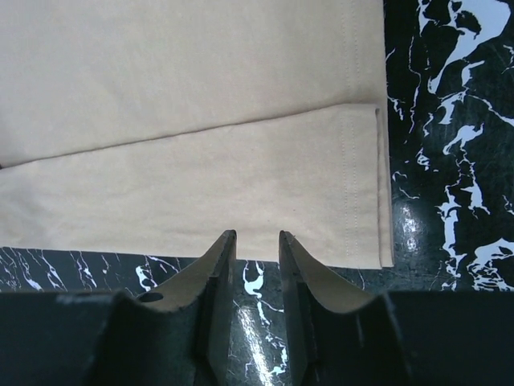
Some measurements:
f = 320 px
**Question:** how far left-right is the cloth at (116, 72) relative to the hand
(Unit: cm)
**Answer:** 11.3 centimetres to the left

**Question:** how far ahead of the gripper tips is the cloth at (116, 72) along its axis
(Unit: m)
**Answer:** ~0.157 metres

